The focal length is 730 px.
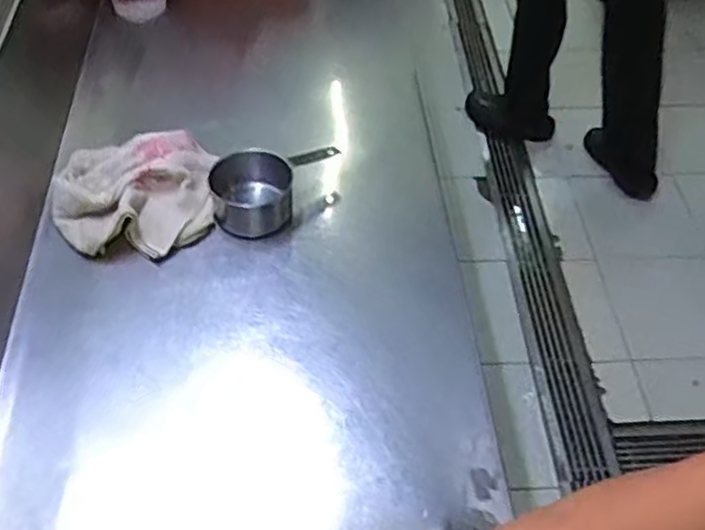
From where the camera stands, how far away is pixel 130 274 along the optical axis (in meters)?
0.693

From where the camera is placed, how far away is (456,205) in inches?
67.47

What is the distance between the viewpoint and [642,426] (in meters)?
1.498

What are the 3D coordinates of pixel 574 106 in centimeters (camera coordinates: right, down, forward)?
(56.6, -40.3, 184.7)

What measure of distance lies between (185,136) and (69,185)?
12.4 cm

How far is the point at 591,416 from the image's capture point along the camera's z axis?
59.71 inches

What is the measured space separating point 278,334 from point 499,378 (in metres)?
0.977

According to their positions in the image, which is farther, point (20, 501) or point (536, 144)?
point (536, 144)

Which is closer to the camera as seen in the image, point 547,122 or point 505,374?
point 505,374

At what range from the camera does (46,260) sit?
2.294 ft

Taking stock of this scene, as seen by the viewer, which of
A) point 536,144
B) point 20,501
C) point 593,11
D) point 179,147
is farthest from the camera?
point 536,144

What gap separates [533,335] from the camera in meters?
1.605

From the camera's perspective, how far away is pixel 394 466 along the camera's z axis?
23.01 inches

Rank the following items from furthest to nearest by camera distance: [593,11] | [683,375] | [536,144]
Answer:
[536,144] → [593,11] → [683,375]

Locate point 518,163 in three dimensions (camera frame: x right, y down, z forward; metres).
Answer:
(0.421, -0.256, 1.835)

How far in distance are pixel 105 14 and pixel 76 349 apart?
0.521 metres

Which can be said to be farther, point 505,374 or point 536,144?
point 536,144

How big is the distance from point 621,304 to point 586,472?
0.398 m

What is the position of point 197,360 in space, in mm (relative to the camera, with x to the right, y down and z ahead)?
(-141, 86, 657)

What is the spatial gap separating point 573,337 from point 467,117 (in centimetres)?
63.2

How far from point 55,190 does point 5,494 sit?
0.995 feet

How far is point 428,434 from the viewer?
1.988 ft

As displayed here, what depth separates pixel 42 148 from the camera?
83.4 cm
